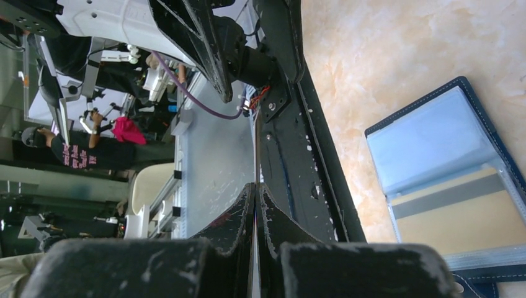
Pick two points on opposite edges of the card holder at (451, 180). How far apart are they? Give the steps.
Physical size ≈ 15.3 cm
Edge pixels: (404, 108), (498, 275)
Apparent size = √((498 − 404)² + (275 − 108)²) = 192 px
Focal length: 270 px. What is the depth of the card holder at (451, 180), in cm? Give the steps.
Depth = focal length × physical size ÷ apparent size = 270 × 15.3 ÷ 192 = 21.5 cm
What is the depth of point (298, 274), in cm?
3.1
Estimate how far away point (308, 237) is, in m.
0.077
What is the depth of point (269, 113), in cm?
47.7
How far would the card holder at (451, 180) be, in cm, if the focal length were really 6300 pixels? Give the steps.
Depth = focal length × physical size ÷ apparent size = 6300 × 15.3 ÷ 192 = 502.0 cm
